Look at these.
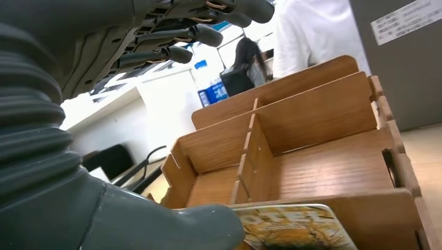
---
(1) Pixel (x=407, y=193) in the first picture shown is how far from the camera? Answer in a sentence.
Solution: Seen from the camera, pixel (x=407, y=193) in the first picture shown lies at a depth of 104 mm.
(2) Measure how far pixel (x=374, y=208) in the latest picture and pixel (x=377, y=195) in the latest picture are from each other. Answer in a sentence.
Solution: The direct distance between pixel (x=374, y=208) in the latest picture and pixel (x=377, y=195) in the latest picture works out to 8 mm.
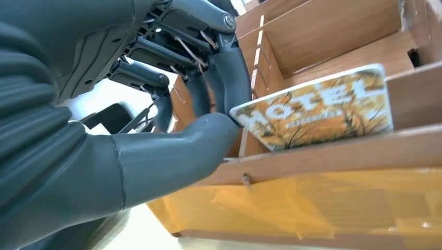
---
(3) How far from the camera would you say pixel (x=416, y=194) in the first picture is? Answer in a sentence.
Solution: Pixel (x=416, y=194) in the first picture has a depth from the camera of 103 mm.
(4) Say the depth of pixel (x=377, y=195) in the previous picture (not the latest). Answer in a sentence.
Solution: From the lens, pixel (x=377, y=195) in the previous picture (not the latest) is about 109 mm away.
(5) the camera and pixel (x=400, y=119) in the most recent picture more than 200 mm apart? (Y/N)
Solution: N
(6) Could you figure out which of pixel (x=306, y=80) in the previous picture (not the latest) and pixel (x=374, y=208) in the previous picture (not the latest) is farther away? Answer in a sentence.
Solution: Comparing pixel (x=306, y=80) in the previous picture (not the latest) with pixel (x=374, y=208) in the previous picture (not the latest), the object at greater depth is pixel (x=306, y=80) in the previous picture (not the latest).
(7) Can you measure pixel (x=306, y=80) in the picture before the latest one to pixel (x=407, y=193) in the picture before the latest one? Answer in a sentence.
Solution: The segment joining pixel (x=306, y=80) in the picture before the latest one and pixel (x=407, y=193) in the picture before the latest one has a length of 157 mm.
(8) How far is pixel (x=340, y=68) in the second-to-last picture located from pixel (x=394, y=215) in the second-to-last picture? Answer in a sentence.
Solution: Measured point to point, pixel (x=340, y=68) in the second-to-last picture and pixel (x=394, y=215) in the second-to-last picture are 154 mm apart.
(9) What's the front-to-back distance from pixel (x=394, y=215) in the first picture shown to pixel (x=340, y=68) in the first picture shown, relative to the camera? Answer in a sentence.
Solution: Compared with pixel (x=394, y=215) in the first picture shown, pixel (x=340, y=68) in the first picture shown is farther from the lens by 111 mm.
